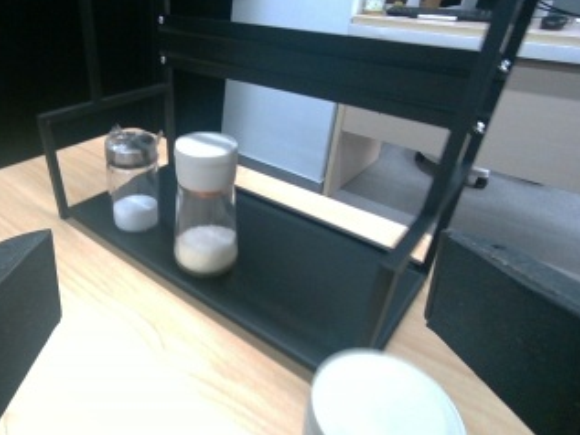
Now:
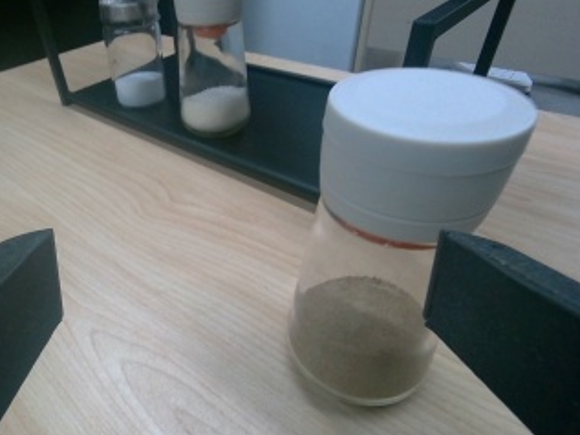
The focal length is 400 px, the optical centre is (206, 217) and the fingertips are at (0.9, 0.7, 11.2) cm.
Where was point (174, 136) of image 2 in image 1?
[167, 273]
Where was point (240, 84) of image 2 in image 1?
[230, 235]
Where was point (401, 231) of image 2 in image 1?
out of view
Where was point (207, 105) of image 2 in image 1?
[200, 251]
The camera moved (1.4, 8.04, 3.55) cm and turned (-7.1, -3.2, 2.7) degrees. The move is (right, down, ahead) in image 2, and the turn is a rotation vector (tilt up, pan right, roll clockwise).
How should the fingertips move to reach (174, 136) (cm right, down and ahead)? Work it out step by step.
In image 1: (167, 273)
Lens distortion: small
With the camera's turn undone = (167, 273) rotated by (7.1, 3.2, -2.7) degrees = (191, 224)
Parallax in y = 224 − 136 = 88 px
Pixels from centre = 224 − 217 = 7 px
Depth = (focal length × move down − pixels from centre × move ahead) / parallax = (400 × 8.04 − 7 × 3.55) / 88 = (3216 − 24.85) / 88 = 3191.15 / 88 = 36.3 cm
Right of the camera = (x − centre x) × depth / focal length = (174 − 206) × 36.3 / 400 = -2.9 cm
Down from the camera = (y − centre y) × depth / focal length = (136 − 217) × 36.3 / 400 = -7.4 cm
From the fingertips = (right, down, depth) − fingertips = (-2.9, -7.4, 36.3) − (0.9, 0.7, 11.2) = (-3.8, -8.1, 25.1) cm
Between the fingers? no
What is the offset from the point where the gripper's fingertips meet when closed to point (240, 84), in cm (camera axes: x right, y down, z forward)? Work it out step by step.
In image 1: (230, 235)
Lens distortion: small
With the camera's turn undone = (230, 235) rotated by (7.1, 3.2, -2.7) degrees = (252, 184)
Parallax in y = 184 − 84 = 100 px
Pixels from centre = 184 − 217 = -33 px
Depth = (focal length × move down − pixels from centre × move ahead) / parallax = (400 × 8.04 − (-33) × 3.55) / 100 = (3216 − (-117.15)) / 100 = 3333.15 / 100 = 33.3 cm
Right of the camera = (x − centre x) × depth / focal length = (240 − 206) × 33.3 / 400 = 2.8 cm
Down from the camera = (y − centre y) × depth / focal length = (84 − 217) × 33.3 / 400 = -11.1 cm
From the fingertips = (right, down, depth) − fingertips = (2.8, -11.1, 33.3) − (0.9, 0.7, 11.2) = (1.9, -11.8, 22.1) cm
Between the fingers? no
